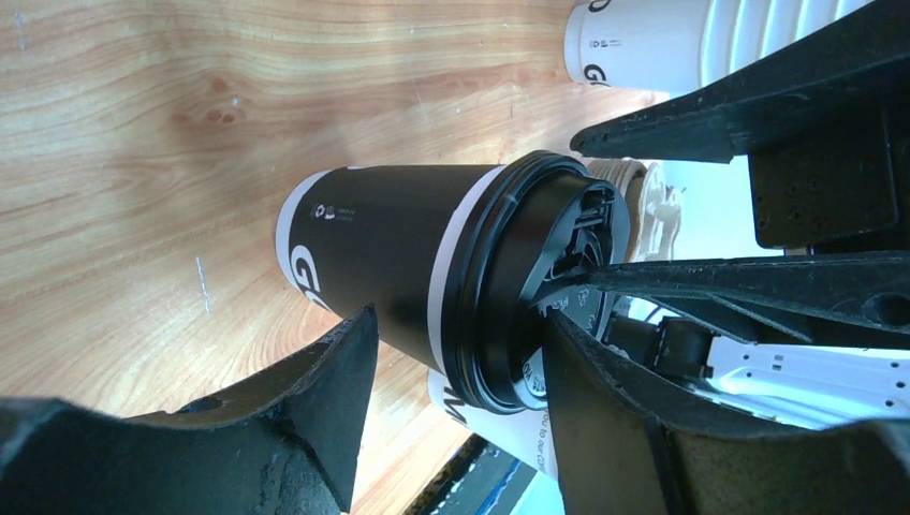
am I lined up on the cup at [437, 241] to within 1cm Nope
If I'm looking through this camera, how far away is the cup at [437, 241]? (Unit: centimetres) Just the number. 13.2
